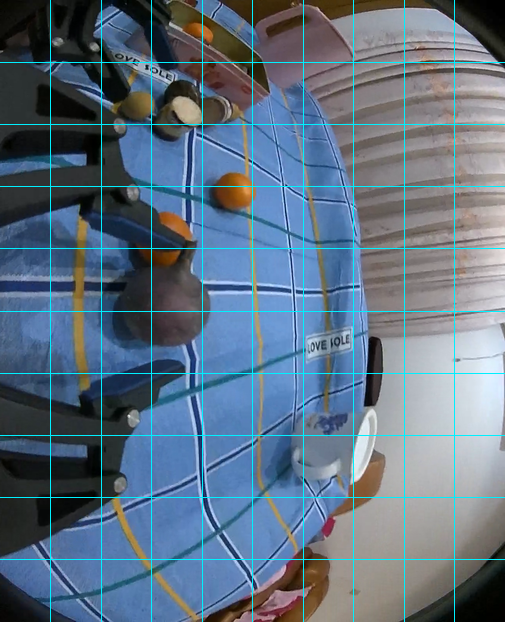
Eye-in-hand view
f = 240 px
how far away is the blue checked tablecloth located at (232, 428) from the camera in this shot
0.190 metres.
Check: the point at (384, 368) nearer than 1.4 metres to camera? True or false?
False.
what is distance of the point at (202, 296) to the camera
0.116 metres.
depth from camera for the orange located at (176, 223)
0.133 metres.
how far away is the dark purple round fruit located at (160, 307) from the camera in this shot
0.102 metres.
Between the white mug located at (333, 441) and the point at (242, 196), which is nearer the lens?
The point at (242, 196).
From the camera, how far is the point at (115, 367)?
0.122 metres.
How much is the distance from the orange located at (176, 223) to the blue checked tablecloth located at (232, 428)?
0.171 metres.
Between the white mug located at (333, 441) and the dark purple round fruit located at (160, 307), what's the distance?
0.249 metres.
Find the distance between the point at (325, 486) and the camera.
0.261 metres.
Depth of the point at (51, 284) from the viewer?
0.097 metres.
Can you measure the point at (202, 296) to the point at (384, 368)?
2.571 metres.
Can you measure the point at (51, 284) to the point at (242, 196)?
0.159 metres.
